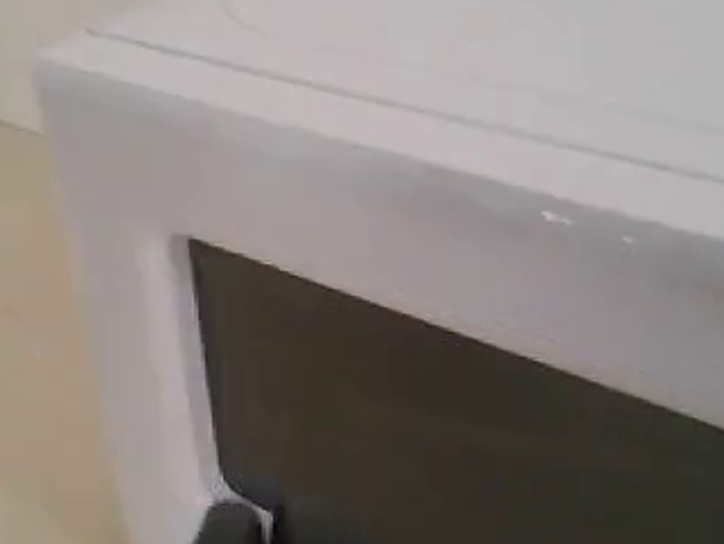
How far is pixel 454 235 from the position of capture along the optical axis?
0.298 m

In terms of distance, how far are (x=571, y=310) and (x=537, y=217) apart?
2.6 cm

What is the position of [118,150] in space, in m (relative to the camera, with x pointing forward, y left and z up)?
(0.350, 0.078, 0.039)

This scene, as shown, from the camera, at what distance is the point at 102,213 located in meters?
0.372

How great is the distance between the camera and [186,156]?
335 mm

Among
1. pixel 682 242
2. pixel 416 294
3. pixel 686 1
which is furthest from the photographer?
pixel 686 1

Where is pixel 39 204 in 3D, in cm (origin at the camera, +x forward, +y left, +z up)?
(75.2, 22.2, 4.7)

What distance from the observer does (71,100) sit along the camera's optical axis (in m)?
0.350

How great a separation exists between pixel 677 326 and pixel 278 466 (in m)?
0.179

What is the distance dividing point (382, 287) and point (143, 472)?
167 millimetres

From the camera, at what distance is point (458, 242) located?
11.74 inches

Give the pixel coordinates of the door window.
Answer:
(528,509)

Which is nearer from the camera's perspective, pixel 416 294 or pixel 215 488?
pixel 416 294

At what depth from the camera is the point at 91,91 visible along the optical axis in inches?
13.42

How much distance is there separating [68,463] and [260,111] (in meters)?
0.275

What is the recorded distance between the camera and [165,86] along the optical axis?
326 mm

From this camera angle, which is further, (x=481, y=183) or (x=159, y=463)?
(x=159, y=463)

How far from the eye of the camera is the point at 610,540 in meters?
0.328
